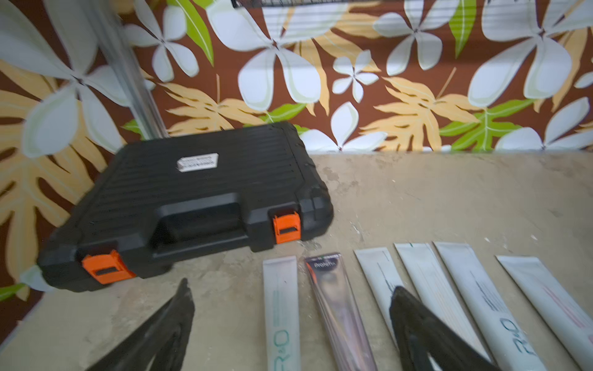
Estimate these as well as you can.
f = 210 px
Can you tell how far the point at (303, 82) is from the camera?
Options: 46 centimeters | 17 centimeters | 75 centimeters | 28 centimeters
46 centimeters
The point at (502, 27) or the point at (140, 289): which one is farther away from the camera?
Options: the point at (502, 27) | the point at (140, 289)
the point at (502, 27)
If I'm looking through this camera, how far away is the point at (483, 347)?
Options: 41 centimeters | 21 centimeters
21 centimeters
